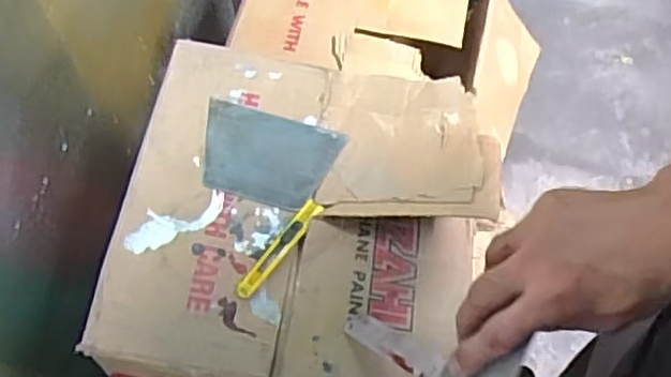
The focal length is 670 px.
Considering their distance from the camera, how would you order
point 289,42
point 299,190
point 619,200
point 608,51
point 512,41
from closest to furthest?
point 619,200
point 299,190
point 289,42
point 512,41
point 608,51

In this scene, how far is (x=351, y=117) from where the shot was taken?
0.689m

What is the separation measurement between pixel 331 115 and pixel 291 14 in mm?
291

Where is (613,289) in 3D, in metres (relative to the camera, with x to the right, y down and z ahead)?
(0.161, 0.059, 0.388)

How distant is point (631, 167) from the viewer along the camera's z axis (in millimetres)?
1460

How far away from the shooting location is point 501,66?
3.317 ft

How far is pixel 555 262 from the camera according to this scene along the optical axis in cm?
39.7

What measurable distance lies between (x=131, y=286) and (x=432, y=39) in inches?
21.92

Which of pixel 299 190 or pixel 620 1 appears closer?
pixel 299 190

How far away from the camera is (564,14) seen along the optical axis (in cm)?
166.0

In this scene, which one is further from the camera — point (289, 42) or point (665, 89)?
point (665, 89)

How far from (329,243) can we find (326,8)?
42.9cm

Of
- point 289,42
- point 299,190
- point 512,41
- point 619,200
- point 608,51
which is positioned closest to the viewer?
point 619,200

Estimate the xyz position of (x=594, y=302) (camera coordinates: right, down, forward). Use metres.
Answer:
(0.151, 0.067, 0.393)

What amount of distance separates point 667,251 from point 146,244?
1.384 feet

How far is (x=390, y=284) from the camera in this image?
0.630m

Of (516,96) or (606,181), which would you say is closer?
(516,96)

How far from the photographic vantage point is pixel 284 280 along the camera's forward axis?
0.609 m

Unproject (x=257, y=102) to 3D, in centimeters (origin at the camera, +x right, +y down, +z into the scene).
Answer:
(-7.9, -8.7, 67.9)

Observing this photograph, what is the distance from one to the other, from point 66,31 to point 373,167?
0.406 metres

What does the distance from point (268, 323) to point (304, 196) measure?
0.422 feet

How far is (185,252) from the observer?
1.996 feet

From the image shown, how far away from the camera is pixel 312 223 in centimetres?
63.1
